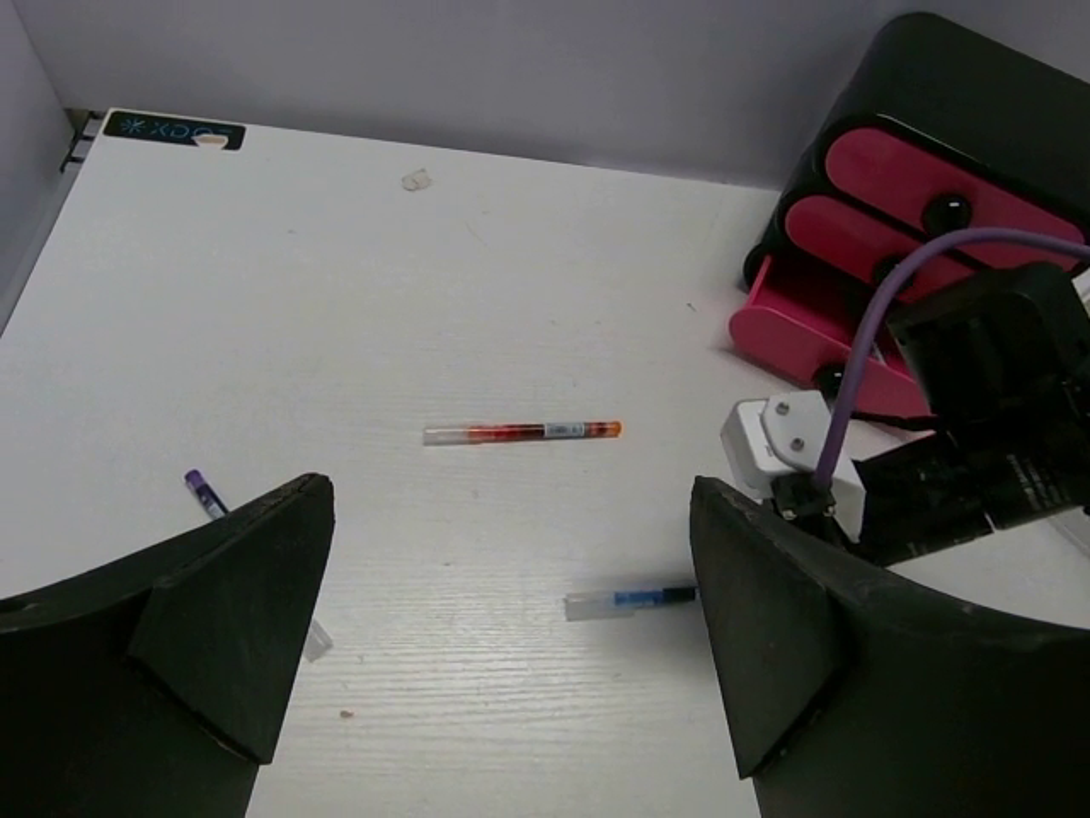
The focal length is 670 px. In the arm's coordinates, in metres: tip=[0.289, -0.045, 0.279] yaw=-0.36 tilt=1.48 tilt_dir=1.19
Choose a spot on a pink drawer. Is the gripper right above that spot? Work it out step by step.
Pink drawer: at (872, 166)
Going straight down, the gripper lands at: (426, 713)
Offset right in the picture: about 0.269 m
Offset up in the picture: about 0.334 m
Picture right, in the arm's axes = (cos(yaw), sin(yaw)) = (cos(-0.36), sin(-0.36)) = (0.936, -0.352)
Picture up, in the arm's axes = (-sin(yaw), cos(yaw)) = (0.352, 0.936)
Move = offset right * picture right + offset up * picture up = 0.269 * (0.936, -0.352) + 0.334 * (0.352, 0.936) = (0.369, 0.218) m
Goal = tip + move = (0.289, -0.045) + (0.369, 0.218) = (0.658, 0.173) m
Length of the move = sqrt(0.369^2 + 0.218^2) = 0.429 m
Lined up (within 0.02 m)? 0.429 >= 0.02, so no
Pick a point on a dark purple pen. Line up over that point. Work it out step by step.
Dark purple pen: at (195, 478)
Going straight down, the gripper lands at: (426, 713)
Offset right in the picture: about -0.156 m
Offset up in the picture: about 0.130 m
Picture right, in the arm's axes = (cos(yaw), sin(yaw)) = (cos(-0.36), sin(-0.36)) = (0.936, -0.352)
Picture up, in the arm's axes = (-sin(yaw), cos(yaw)) = (0.352, 0.936)
Move = offset right * picture right + offset up * picture up = -0.156 * (0.936, -0.352) + 0.130 * (0.352, 0.936) = (-0.100, 0.177) m
Goal = tip + move = (0.289, -0.045) + (-0.100, 0.177) = (0.189, 0.132) m
Length of the move = sqrt((-0.100)^2 + 0.177^2) = 0.203 m
Lined up to begin with (within 0.02 m)? 0.203 >= 0.02, so no
